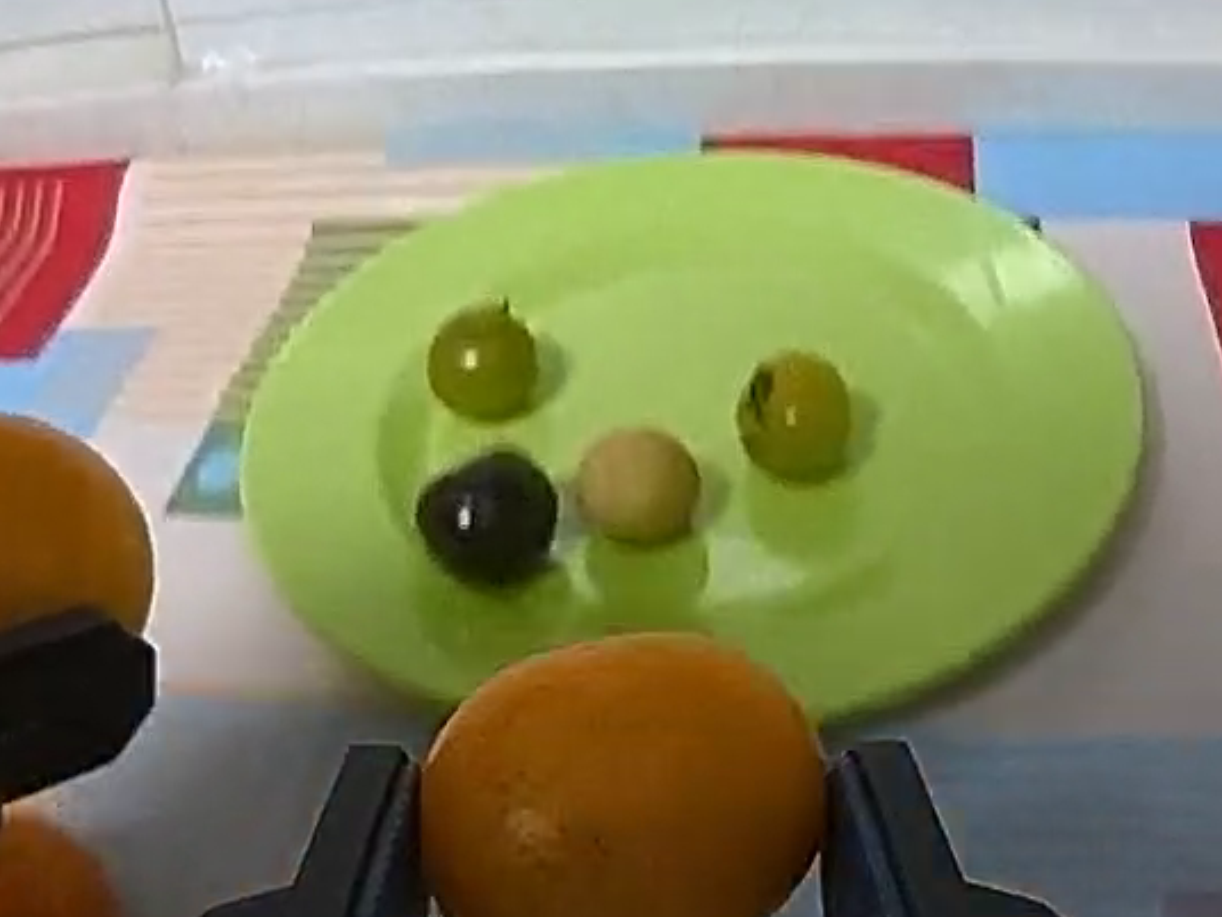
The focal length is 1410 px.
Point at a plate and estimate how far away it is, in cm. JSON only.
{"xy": [990, 363], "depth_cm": 34.1}
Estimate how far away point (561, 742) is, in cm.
11.1
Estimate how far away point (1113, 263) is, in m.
0.387
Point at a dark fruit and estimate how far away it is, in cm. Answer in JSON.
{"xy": [484, 518], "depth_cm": 29.9}
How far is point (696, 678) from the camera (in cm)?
11.7
